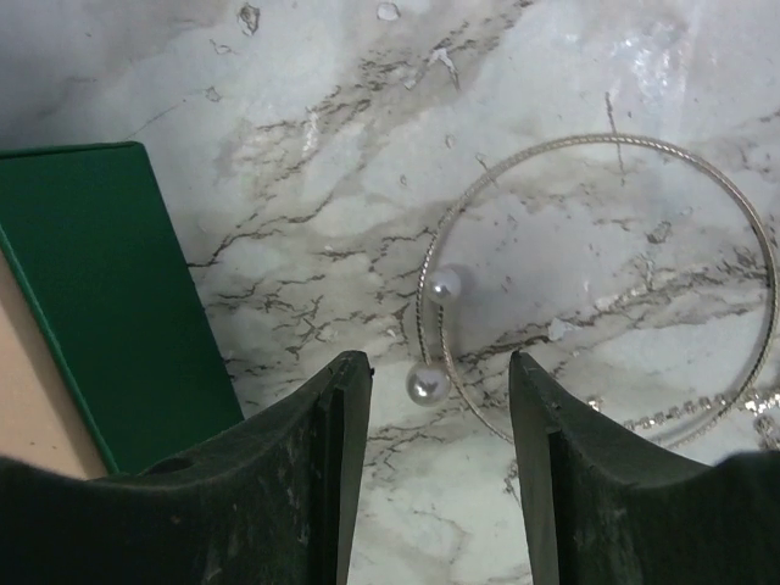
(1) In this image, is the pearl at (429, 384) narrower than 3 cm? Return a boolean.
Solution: True
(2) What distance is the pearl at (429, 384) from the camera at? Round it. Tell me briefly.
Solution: Roughly 19 cm from the viewpoint.
